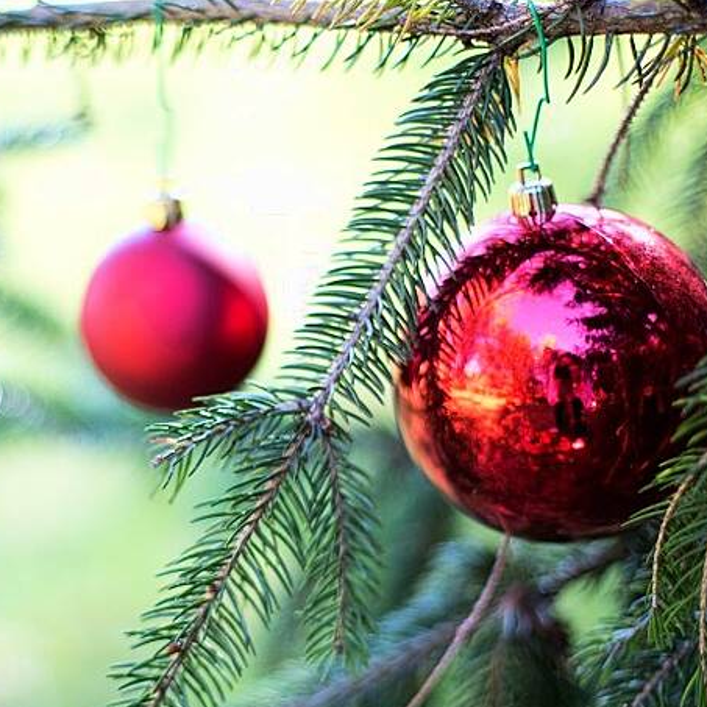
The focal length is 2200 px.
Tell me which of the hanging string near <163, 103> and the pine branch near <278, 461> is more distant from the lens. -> The hanging string
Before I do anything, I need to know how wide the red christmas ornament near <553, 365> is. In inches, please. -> 2.8 in
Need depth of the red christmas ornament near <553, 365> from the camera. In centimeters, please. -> 46.4 cm
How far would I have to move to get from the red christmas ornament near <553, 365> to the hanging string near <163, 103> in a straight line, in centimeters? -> 19.0 cm
